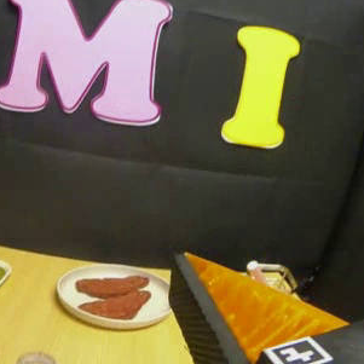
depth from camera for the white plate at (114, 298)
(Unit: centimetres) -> 60.9 cm
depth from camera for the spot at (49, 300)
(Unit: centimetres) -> 56.9 cm
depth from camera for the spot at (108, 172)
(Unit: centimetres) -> 78.4 cm
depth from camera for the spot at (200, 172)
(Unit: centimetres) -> 82.5 cm
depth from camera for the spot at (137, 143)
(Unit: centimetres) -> 78.3 cm
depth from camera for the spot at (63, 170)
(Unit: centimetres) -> 76.4 cm
